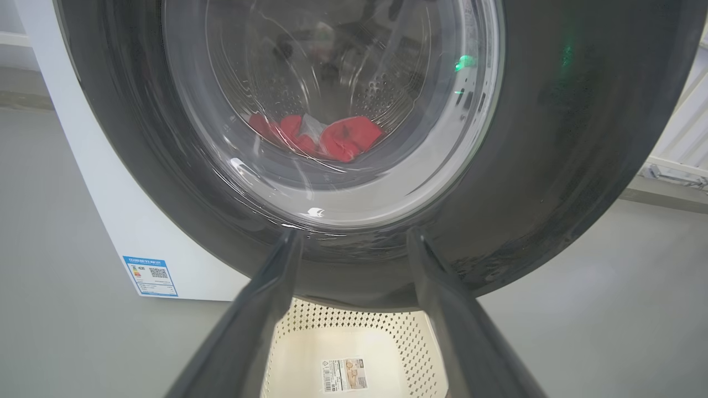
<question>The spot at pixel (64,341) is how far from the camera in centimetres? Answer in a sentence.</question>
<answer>The range from the camera to the spot at pixel (64,341) is 44 cm.</answer>
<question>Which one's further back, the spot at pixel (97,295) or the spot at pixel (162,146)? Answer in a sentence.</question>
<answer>As for the spot at pixel (97,295) and the spot at pixel (162,146), the farther away is the spot at pixel (97,295).</answer>
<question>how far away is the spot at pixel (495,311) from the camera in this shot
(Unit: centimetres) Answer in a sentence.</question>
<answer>The camera is separated from the spot at pixel (495,311) by 65 cm.</answer>
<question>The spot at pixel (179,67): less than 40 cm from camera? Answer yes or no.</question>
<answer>Yes.</answer>
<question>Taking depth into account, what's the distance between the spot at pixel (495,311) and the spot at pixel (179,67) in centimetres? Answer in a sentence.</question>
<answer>The distance separating the spot at pixel (495,311) and the spot at pixel (179,67) is roughly 78 cm.</answer>
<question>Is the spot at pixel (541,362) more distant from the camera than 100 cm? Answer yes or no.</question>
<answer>No.</answer>
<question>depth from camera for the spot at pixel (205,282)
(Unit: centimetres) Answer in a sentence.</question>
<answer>From where the picture was taken, the spot at pixel (205,282) is about 50 cm away.</answer>
